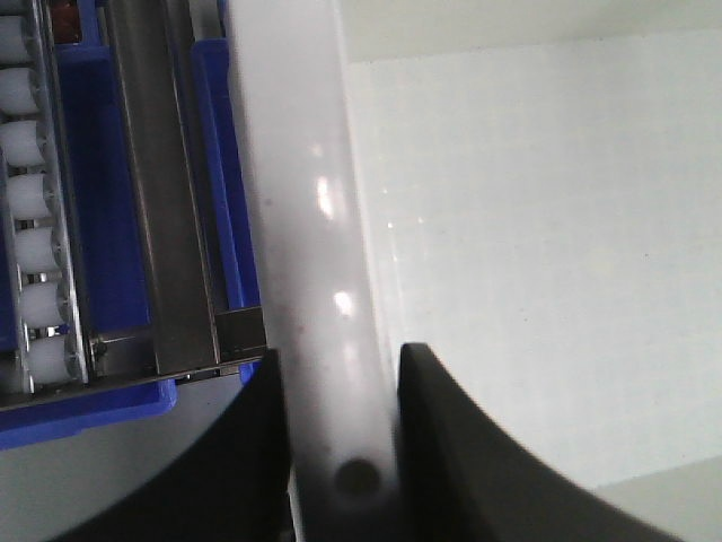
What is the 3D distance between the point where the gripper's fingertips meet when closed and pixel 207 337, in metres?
0.263

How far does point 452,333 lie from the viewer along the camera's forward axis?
1.017ft

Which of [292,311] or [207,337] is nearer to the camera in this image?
[292,311]

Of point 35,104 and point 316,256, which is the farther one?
point 35,104

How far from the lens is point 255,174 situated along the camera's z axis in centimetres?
9.3

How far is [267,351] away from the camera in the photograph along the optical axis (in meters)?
0.113

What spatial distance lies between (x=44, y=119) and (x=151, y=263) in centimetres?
11.5

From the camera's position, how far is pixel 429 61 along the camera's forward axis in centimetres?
31.3

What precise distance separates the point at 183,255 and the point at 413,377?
290 mm

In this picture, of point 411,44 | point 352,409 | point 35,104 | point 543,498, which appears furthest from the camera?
point 35,104

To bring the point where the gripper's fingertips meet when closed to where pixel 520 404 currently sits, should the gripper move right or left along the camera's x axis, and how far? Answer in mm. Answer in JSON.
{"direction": "right", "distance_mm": 97}

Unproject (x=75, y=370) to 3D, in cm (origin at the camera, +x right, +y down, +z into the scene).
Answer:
(-16.8, 7.6, 35.3)

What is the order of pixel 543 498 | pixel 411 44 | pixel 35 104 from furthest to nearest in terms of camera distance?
pixel 35 104, pixel 411 44, pixel 543 498

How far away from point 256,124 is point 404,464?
6.1 cm

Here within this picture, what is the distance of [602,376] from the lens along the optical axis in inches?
12.77

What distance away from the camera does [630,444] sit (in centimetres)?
32.6

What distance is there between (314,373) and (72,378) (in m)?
0.319

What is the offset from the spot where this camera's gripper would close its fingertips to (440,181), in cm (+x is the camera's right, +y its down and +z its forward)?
(5.2, -6.7, 19.3)

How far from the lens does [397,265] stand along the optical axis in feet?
1.007

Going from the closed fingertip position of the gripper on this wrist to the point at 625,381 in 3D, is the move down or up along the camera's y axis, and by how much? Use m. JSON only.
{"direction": "down", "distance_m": 0.046}

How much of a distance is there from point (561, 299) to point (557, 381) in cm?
4.6

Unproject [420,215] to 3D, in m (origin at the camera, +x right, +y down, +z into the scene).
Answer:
(0.041, -0.018, 0.311)

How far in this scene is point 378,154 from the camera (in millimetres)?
307

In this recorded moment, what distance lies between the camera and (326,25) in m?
0.096

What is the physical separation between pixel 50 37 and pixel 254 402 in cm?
36.3

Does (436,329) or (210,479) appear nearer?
(210,479)

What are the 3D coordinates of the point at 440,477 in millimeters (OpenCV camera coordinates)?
(14, 33, 82)
